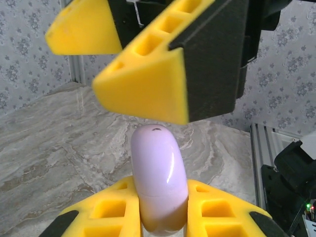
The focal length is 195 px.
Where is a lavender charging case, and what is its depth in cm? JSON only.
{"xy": [160, 173], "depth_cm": 6.9}
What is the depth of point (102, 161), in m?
0.470
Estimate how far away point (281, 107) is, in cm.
64.1
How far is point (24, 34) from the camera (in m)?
0.574
